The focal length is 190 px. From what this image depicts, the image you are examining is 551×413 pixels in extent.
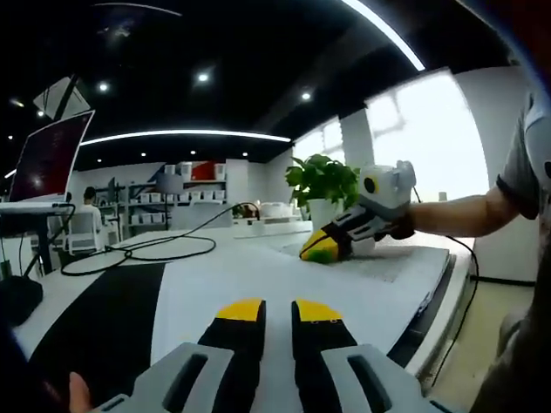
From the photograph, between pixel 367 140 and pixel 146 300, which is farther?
pixel 367 140

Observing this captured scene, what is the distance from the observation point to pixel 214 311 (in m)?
0.128

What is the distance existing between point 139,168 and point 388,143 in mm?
6267

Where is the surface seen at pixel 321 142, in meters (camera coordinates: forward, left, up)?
(3.642, -0.953, 1.357)

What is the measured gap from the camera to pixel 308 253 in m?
0.229

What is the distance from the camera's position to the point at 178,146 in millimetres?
4446

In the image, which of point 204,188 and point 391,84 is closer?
point 391,84

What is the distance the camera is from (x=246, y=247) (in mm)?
435

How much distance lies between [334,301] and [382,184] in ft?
0.535

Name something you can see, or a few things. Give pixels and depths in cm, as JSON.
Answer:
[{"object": "white table", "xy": [205, 285], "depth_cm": 18.6}]

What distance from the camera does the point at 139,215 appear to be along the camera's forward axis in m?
4.198

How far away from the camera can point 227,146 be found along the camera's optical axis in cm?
489.7

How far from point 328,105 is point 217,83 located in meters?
1.976

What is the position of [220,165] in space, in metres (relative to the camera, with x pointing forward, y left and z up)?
(5.104, 1.602, 1.186)

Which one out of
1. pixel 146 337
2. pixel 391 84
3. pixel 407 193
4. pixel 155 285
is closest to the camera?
pixel 146 337

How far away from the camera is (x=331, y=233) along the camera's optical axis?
0.242m

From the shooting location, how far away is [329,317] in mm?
79

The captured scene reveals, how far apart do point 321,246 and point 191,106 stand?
3.706 meters
